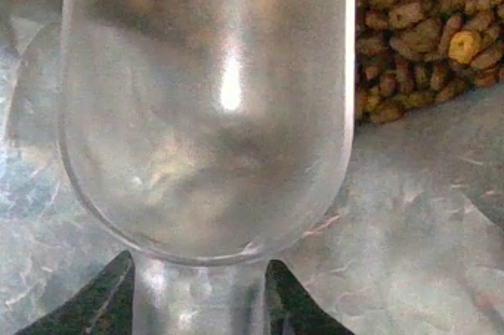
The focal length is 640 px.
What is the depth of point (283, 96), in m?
0.14
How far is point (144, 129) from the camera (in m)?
0.14
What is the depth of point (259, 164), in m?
0.14
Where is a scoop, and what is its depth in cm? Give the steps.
Location: (209, 8)
Opposite edges: (82, 199), (333, 199)
Span in the image = 333 - 82 = 251 px
Physical span ≈ 5.2 cm
Distance = focal length · physical span / span in the image = 640 · 5.2 / 251 = 13.3 cm
